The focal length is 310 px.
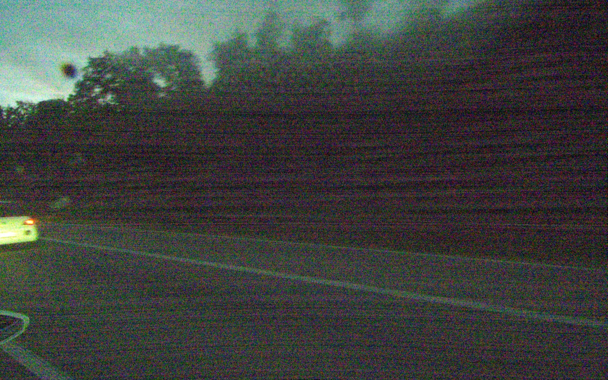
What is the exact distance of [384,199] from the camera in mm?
14068

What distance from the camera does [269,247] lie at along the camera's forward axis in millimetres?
9529

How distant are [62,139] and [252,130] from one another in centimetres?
2814

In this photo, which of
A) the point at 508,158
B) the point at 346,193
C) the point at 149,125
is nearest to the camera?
the point at 508,158

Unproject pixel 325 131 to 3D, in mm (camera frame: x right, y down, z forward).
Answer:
(1020, -3061, 15362)

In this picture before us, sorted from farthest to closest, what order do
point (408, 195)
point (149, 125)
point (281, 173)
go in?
point (149, 125) > point (281, 173) > point (408, 195)

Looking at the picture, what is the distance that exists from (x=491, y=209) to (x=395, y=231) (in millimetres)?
4594

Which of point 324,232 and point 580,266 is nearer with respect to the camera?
point 580,266

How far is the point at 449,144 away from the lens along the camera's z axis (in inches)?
500

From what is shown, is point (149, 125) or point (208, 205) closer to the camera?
point (208, 205)

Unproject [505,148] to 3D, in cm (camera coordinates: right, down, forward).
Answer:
(772, -173, 1194)

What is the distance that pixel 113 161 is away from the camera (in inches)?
1069

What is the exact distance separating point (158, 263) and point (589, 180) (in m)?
13.3

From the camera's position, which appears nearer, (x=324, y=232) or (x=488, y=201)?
(x=324, y=232)

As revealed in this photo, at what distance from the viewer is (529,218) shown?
10643 mm

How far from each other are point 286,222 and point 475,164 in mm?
7839

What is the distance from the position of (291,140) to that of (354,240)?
28.1 ft

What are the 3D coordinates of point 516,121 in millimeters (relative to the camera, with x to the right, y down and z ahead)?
(7925, -2662, 11601)

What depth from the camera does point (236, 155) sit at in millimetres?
19217

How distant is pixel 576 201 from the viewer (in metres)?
10.3

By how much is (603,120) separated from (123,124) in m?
31.7

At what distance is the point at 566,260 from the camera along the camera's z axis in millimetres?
7098

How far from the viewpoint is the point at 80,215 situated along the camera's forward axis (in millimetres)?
20612
